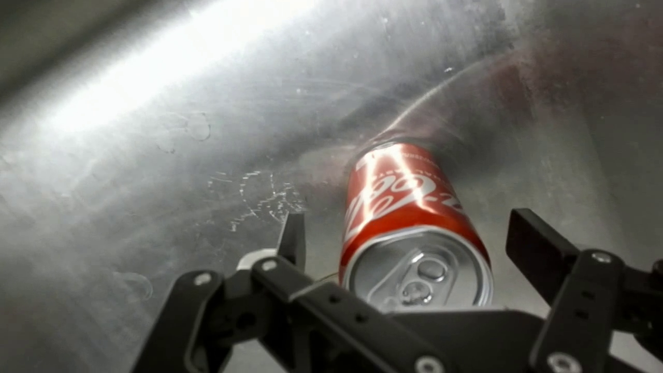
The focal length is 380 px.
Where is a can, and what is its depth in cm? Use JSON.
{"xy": [404, 192], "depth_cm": 15.4}
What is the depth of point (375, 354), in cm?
7.2
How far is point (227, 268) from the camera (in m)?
0.261
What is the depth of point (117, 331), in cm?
27.5
